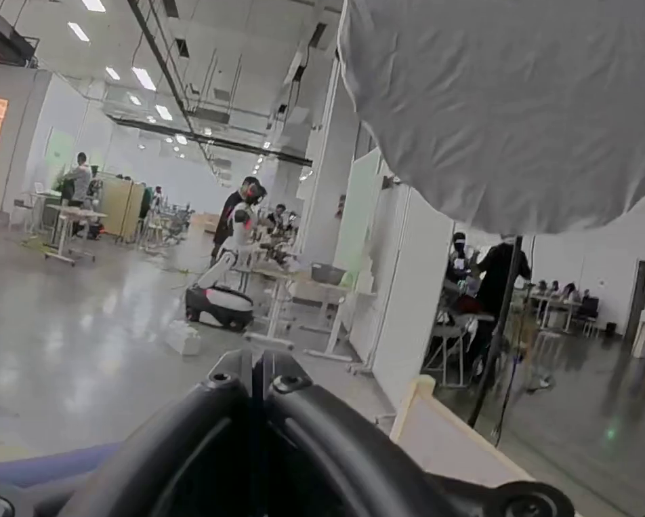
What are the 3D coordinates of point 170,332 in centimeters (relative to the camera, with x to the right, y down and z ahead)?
(-123.5, 65.0, 300.6)

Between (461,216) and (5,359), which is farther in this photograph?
(5,359)

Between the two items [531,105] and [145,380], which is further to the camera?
[145,380]

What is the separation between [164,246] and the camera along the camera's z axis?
6400 millimetres

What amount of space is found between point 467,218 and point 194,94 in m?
7.53

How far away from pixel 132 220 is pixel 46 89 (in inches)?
113.98

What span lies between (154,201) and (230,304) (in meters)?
3.50

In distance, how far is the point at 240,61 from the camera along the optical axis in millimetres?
7106

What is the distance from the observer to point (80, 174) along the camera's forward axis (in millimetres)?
5336

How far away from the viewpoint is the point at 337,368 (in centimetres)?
353.9

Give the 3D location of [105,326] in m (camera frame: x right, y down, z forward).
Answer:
(-1.839, 0.649, 2.954)

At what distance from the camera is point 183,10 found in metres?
6.10

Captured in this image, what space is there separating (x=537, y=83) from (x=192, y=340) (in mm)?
2923

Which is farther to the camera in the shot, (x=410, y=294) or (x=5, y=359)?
(x=410, y=294)

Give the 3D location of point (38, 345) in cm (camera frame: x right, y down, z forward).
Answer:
(-190.3, 69.3, 213.7)

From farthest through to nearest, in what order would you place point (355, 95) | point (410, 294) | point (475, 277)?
point (475, 277) > point (410, 294) > point (355, 95)

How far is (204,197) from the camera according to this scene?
670.0cm

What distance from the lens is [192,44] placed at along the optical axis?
6944 millimetres

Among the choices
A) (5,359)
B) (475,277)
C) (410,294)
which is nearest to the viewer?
(5,359)

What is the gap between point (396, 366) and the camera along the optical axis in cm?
288.2

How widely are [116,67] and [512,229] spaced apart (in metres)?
7.82

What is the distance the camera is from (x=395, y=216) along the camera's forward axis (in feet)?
11.77

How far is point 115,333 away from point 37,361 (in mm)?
941
